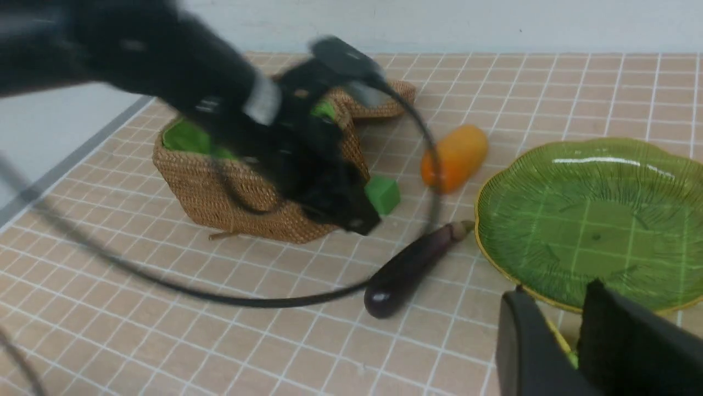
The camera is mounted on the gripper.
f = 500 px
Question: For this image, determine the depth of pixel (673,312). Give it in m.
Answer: 0.455 m

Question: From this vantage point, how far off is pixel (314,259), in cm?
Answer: 61.6 cm

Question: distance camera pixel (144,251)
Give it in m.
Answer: 0.706 m

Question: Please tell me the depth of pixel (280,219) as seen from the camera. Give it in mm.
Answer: 612 mm

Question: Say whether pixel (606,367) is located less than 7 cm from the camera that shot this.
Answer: no

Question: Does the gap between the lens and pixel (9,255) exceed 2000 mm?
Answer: no

